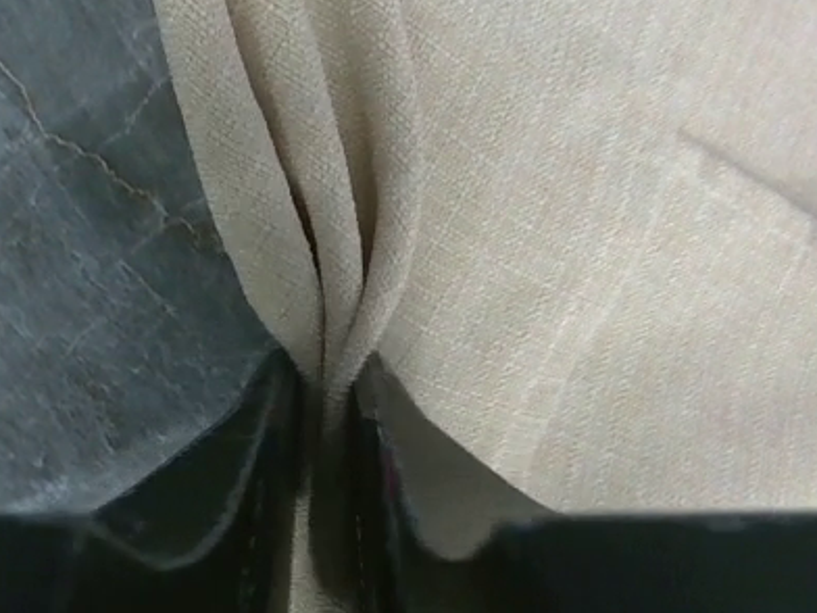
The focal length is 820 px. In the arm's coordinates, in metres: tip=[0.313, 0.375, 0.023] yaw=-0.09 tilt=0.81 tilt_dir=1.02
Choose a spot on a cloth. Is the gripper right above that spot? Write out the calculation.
Cloth: pixel (586, 67)
Going straight down, the gripper lands at: (325, 370)
Gap right in the image ≈ 0.056 m
Gap up in the image ≈ 0.055 m
Image right, in the arm's axes = (cos(yaw), sin(yaw)) = (cos(-0.09), sin(-0.09)) = (0.996, -0.090)
Image up, in the arm's axes = (-sin(yaw), cos(yaw)) = (0.090, 0.996)
Move = gap right · image right + gap up · image up = 0.056 · (0.996, -0.090) + 0.055 · (0.090, 0.996) = (0.061, 0.050) m
Target = tip + move = (0.313, 0.375) + (0.061, 0.050) = (0.374, 0.425) m
Distance to move = √(0.061² + 0.050²) = 0.079 m
Lined up (within 0.02 m)? 0.079 ≥ 0.02, so no
